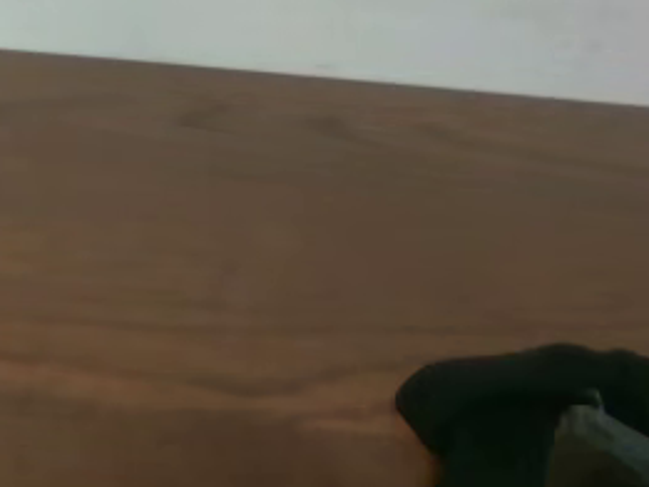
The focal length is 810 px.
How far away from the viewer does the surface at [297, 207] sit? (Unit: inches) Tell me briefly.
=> Estimated at 18in.
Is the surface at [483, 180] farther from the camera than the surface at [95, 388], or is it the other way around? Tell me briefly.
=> The surface at [483, 180] is more distant.
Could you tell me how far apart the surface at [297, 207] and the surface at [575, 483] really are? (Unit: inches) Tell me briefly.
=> Around 15in.
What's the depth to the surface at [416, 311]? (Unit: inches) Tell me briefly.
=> Roughly 16in from the viewpoint.
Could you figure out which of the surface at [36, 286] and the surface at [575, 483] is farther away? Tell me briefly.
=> That would be the surface at [36, 286].
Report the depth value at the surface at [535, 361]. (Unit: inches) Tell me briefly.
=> 14in or so.
